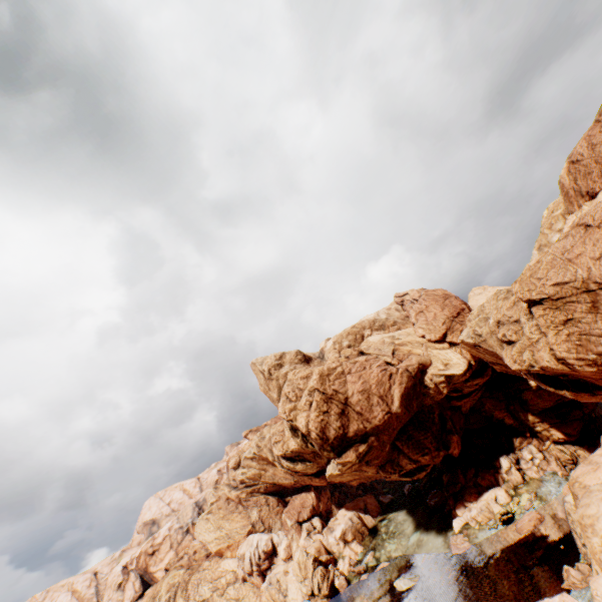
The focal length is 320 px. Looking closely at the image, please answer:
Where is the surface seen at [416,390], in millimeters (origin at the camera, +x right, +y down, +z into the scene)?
(19138, 14783, 53072)

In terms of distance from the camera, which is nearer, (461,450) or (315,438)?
(315,438)

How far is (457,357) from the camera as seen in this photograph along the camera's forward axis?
55.3 metres

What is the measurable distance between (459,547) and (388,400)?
25.1 m

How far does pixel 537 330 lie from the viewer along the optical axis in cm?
3199

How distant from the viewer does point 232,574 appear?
79.5 metres

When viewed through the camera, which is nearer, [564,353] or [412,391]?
[564,353]

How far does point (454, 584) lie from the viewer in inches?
1653

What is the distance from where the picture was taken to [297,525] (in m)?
73.3

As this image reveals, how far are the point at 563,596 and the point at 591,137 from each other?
156 feet

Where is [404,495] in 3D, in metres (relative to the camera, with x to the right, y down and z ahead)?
(25.00, 46.86, 77.94)

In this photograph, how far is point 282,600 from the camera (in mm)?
65666

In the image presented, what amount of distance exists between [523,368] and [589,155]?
2597 cm

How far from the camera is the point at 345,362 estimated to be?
55.4 metres

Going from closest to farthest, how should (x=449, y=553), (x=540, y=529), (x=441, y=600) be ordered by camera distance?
1. (x=441, y=600)
2. (x=540, y=529)
3. (x=449, y=553)

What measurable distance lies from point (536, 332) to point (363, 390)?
25.5m

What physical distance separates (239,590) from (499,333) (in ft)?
269

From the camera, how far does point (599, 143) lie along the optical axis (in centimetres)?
3515

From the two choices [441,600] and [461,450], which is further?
[461,450]

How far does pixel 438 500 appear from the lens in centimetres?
6336

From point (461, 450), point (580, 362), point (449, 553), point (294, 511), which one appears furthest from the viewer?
point (294, 511)

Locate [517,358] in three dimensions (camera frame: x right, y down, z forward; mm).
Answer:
(23247, 6153, 34195)

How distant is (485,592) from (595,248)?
129 ft
